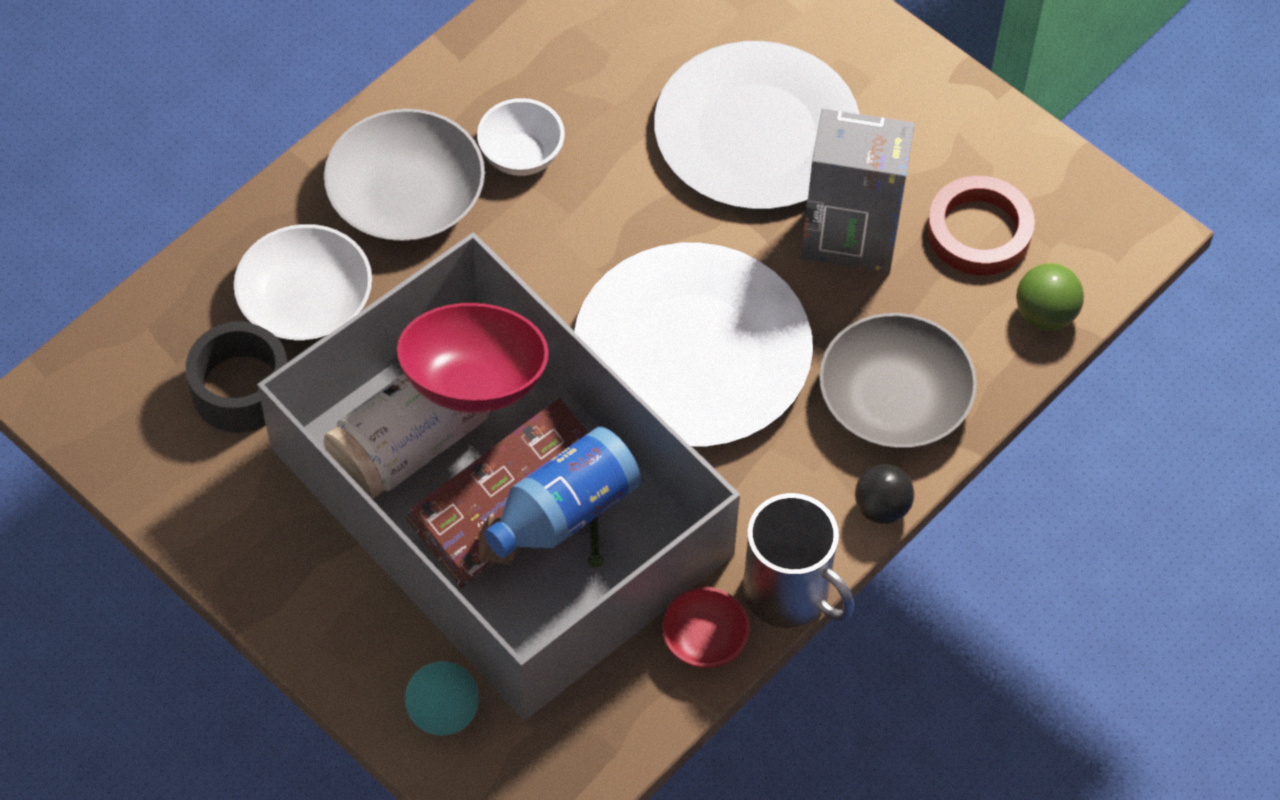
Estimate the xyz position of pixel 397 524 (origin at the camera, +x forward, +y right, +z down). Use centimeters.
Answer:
(262.9, -23.0, 11.8)

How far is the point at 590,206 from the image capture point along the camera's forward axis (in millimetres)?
2822

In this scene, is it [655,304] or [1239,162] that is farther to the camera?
[1239,162]

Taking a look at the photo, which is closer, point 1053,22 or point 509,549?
point 509,549

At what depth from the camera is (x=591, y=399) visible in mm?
2664

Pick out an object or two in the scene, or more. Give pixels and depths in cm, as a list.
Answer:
- mug (793, 563): 261.3 cm
- bottle (565, 494): 250.6 cm

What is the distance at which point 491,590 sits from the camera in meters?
2.595

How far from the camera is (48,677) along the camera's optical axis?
330.0 cm

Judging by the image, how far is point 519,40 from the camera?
2.929 metres

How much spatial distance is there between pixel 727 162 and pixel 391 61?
3.422 feet

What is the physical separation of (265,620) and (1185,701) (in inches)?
48.95

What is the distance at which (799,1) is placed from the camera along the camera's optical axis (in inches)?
116.55

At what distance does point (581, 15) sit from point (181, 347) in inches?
22.51

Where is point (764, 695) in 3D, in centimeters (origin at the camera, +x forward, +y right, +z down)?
(330.0, 14.8, 35.2)

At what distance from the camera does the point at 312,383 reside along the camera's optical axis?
8.641 feet

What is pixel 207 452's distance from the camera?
8.760ft

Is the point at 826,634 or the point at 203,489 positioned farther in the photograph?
the point at 826,634

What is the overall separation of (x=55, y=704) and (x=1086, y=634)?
1.237 metres
